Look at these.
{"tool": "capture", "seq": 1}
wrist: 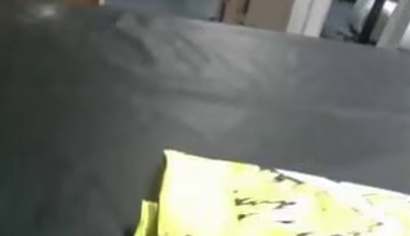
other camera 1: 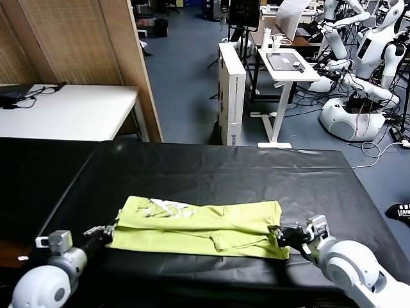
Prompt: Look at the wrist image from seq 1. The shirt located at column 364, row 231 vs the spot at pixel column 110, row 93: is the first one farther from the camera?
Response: no

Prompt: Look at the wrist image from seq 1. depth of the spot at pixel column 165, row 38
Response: 0.54 meters

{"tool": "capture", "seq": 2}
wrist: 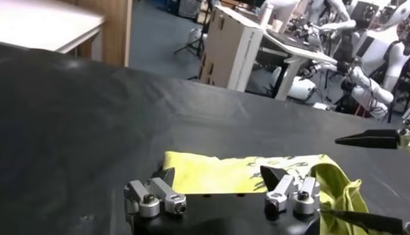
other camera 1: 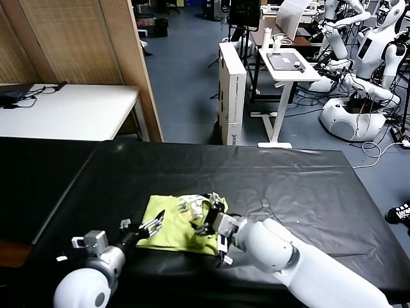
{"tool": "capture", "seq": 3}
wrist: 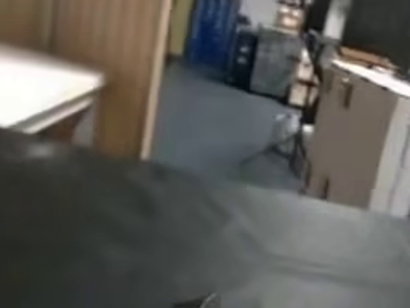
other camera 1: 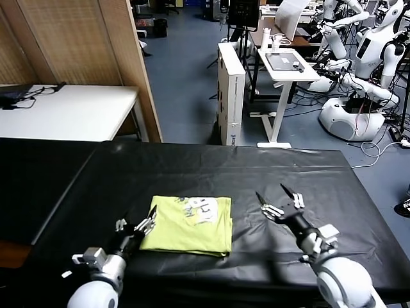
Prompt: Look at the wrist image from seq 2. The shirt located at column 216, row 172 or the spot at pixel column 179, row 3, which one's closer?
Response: the shirt located at column 216, row 172

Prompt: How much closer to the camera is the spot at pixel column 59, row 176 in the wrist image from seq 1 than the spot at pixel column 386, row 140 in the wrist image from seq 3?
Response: 0.89 meters

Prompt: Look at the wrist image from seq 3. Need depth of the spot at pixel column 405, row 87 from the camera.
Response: 1.32 meters

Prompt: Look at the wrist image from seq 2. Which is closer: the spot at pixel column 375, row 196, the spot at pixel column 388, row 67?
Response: the spot at pixel column 375, row 196

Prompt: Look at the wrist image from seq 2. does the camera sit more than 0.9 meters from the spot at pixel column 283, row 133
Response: no

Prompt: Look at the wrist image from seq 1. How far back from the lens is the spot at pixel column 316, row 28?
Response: 1.31 meters

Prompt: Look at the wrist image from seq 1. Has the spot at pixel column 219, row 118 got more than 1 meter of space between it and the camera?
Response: no

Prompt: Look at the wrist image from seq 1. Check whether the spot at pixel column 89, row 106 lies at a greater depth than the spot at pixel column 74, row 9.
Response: no

